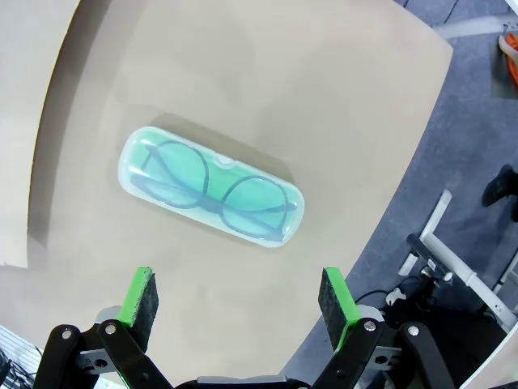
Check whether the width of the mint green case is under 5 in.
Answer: Yep
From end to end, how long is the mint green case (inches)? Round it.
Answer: 7 in
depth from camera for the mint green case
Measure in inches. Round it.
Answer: 9 in
